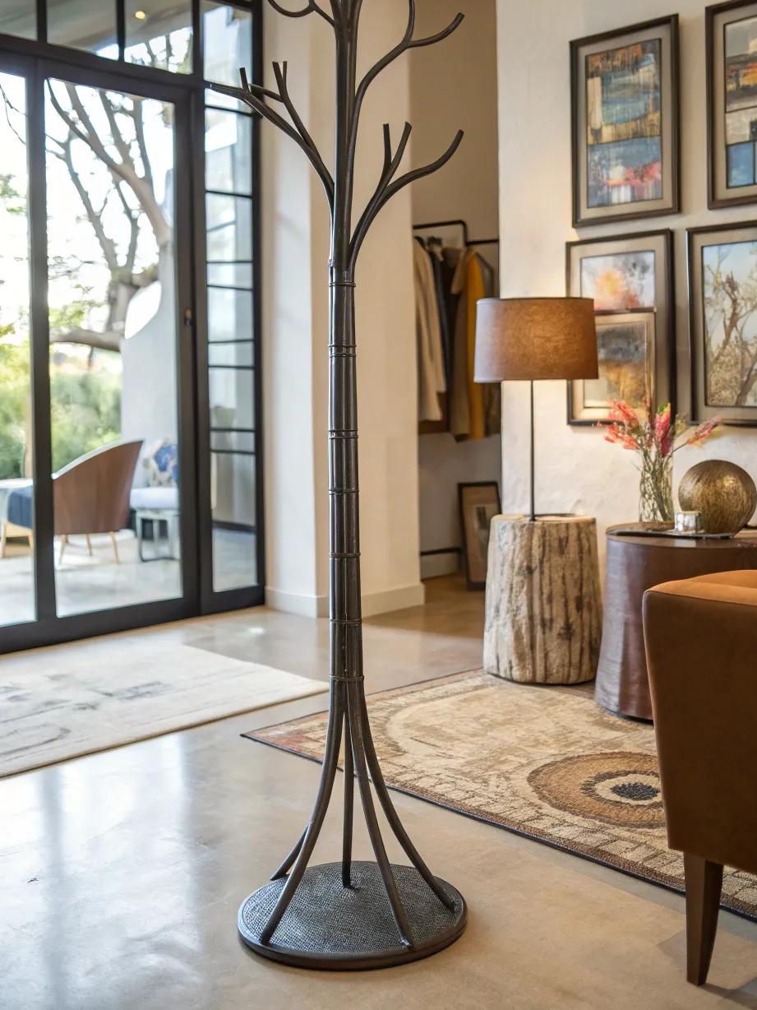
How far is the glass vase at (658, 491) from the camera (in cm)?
380.7
